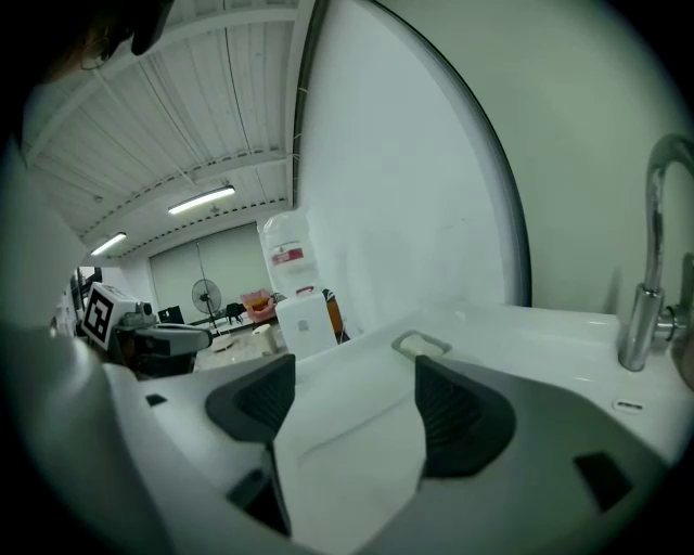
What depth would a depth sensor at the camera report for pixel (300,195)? 270.9 cm
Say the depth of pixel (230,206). 319.2 cm
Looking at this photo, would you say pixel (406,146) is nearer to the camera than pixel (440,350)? No
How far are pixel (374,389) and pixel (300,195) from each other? 311.3 cm
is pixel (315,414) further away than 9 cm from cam Yes
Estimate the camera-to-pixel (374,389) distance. 23.4 cm
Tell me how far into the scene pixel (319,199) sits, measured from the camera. 153.3 cm
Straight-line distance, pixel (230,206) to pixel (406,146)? 428.5 cm
